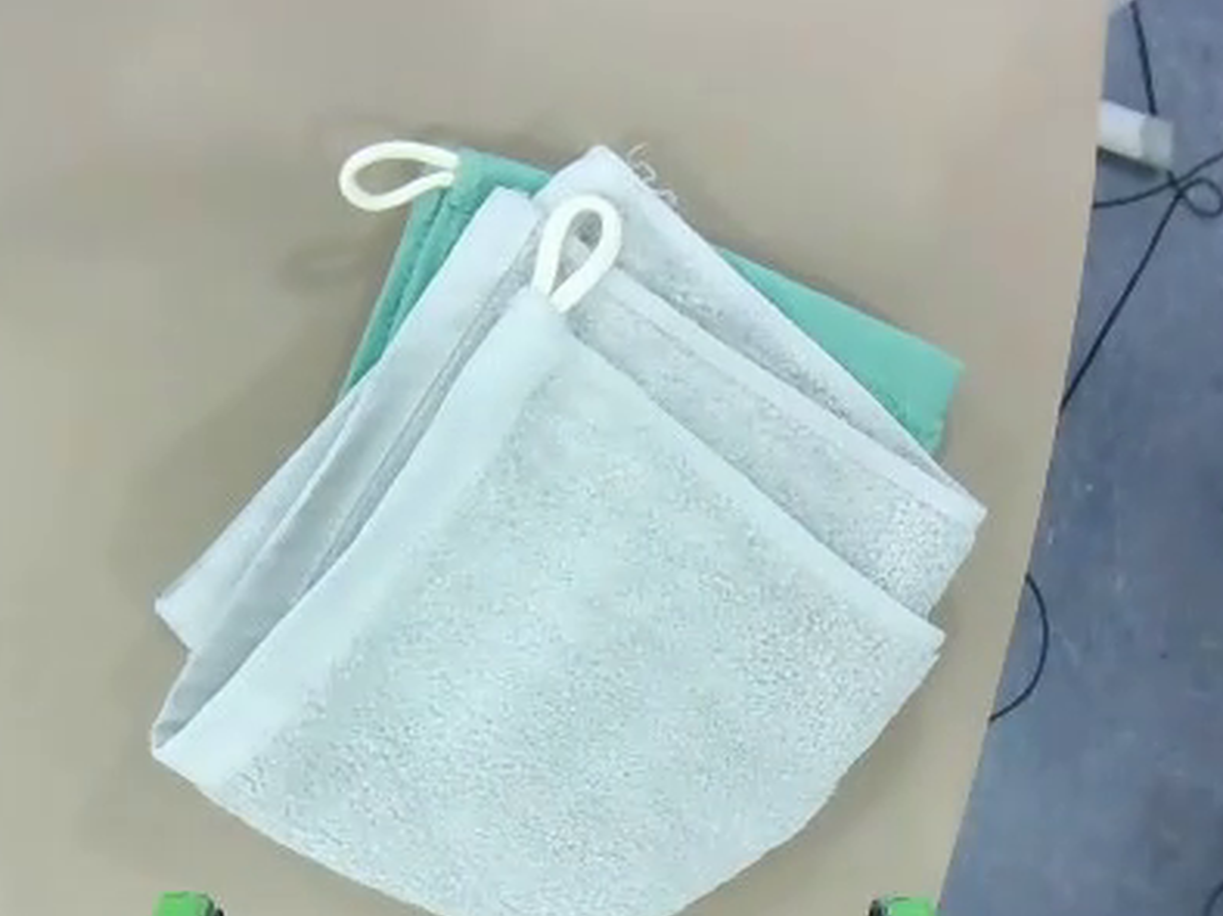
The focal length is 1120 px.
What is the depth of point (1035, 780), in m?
1.294
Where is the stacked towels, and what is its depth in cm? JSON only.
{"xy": [582, 666], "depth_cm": 30.3}
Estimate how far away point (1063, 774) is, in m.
1.292
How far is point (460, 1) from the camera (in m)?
0.329
